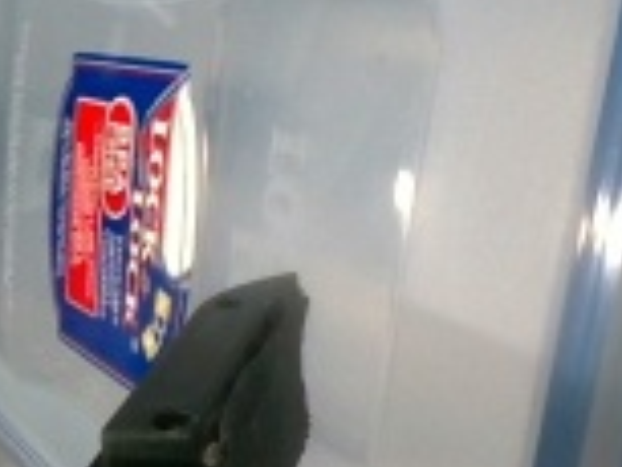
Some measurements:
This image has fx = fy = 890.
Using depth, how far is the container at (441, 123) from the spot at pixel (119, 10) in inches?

They're about 3.4 in apart.

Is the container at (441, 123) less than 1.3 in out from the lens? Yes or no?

No.

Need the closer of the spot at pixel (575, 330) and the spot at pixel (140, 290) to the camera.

Should be the spot at pixel (575, 330).

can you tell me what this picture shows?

a blurry close-up of a clear plastic container with a blue, red and white lock & lock label, with a dark gripper finger in front of it.

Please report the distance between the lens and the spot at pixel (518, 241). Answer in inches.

Depth: 2.8 in.

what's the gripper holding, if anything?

nothing that i can see

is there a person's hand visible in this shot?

no, there isn't

